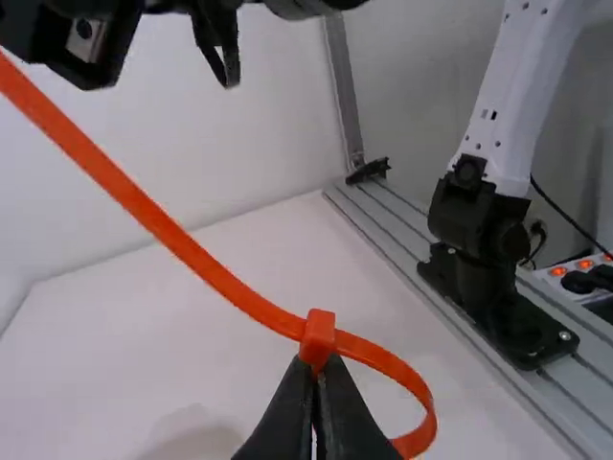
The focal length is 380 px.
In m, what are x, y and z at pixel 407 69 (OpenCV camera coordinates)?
(0.208, -0.368, 0.834)

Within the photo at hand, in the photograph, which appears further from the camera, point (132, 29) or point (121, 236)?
point (121, 236)

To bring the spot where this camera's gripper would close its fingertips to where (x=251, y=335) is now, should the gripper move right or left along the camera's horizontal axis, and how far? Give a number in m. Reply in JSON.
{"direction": "left", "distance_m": 0.091}

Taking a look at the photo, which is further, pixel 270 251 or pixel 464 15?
pixel 464 15

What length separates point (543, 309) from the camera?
42.9 cm

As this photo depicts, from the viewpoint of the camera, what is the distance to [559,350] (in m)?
0.367

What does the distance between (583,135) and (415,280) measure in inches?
37.81

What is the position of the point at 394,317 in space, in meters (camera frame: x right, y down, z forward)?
(0.107, 0.113, 0.503)

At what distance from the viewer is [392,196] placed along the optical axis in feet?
2.415

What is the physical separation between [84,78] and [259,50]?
704 millimetres

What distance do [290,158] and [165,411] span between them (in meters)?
0.595

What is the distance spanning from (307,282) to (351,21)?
21.09 inches

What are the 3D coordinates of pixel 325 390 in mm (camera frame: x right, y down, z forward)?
(2, 30, 71)

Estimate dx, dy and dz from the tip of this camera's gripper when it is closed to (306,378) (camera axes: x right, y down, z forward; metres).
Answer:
(-0.002, -0.005, -0.018)

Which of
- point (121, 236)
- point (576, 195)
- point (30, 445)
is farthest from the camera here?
point (576, 195)

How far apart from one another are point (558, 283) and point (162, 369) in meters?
0.564

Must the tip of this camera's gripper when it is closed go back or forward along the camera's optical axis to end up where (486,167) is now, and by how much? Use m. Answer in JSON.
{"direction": "forward", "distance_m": 0.252}

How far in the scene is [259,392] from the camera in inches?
17.58

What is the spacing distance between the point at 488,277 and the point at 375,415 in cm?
18.7

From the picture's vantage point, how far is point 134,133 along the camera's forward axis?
0.758 meters

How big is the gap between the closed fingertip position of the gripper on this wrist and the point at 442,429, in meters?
0.334

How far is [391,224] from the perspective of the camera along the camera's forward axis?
652 mm

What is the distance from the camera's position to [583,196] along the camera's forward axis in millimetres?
1231

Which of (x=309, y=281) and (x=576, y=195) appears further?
(x=576, y=195)

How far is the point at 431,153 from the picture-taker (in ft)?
3.119

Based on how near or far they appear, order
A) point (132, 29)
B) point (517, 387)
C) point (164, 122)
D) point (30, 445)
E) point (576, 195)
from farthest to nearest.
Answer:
1. point (576, 195)
2. point (164, 122)
3. point (30, 445)
4. point (517, 387)
5. point (132, 29)

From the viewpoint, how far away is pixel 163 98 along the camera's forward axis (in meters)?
0.745
